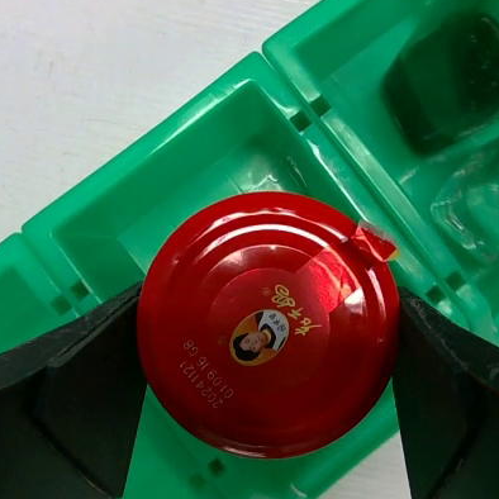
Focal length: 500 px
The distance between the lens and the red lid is 120 mm.
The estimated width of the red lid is 62 mm.
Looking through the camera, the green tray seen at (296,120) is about 201 mm away.
